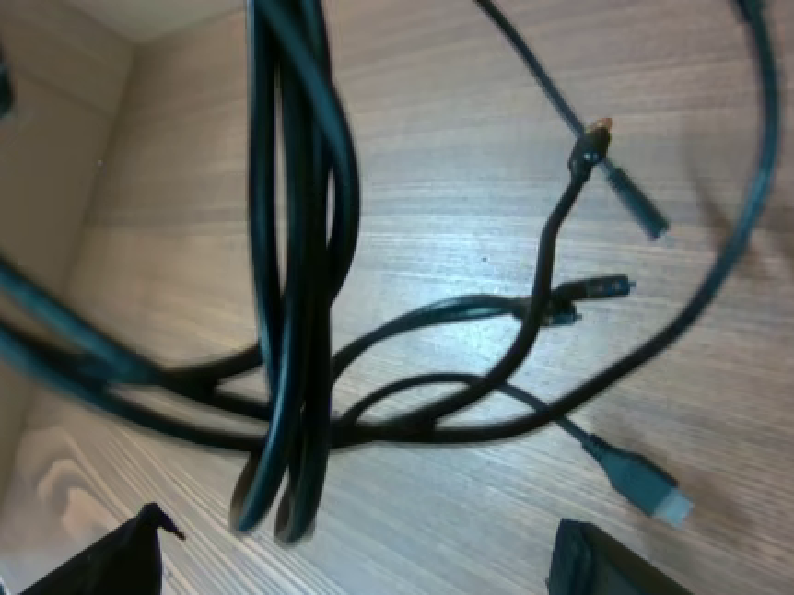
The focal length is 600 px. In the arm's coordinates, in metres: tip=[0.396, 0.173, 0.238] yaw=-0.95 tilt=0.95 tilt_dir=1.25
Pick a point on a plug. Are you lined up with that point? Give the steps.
Plug: at (649, 487)
Spot straight below the gripper: (707, 524)
Gap right in the picture ≈ -0.020 m
Gap up in the picture ≈ 0.017 m
Picture right, in the arm's axes = (cos(yaw), sin(yaw)) = (cos(-0.95), sin(-0.95)) = (0.582, -0.813)
Picture up, in the arm's axes = (-sin(yaw), cos(yaw)) = (0.813, 0.582)
Move = gap right * picture right + gap up * picture up = -0.020 * (0.582, -0.813) + 0.017 * (0.813, 0.582) = (0.002, 0.026) m
New position = tip + move = (0.396, 0.173) + (0.002, 0.026) = (0.398, 0.199) m
Distance to move = sqrt(0.002^2 + 0.026^2) = 0.026 m
Lined up (within 0.02 m)? 0.026 >= 0.02, so no
